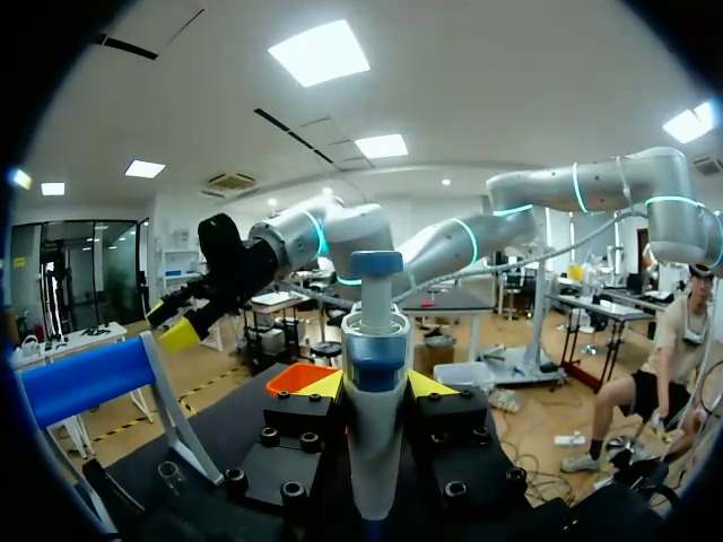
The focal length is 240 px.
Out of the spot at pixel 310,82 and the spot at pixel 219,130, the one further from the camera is the spot at pixel 219,130.
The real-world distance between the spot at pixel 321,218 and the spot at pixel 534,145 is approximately 3.3m.
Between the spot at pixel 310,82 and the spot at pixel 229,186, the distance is 3.1m.
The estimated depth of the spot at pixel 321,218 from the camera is 0.4m.
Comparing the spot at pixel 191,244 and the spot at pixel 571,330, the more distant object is the spot at pixel 191,244.
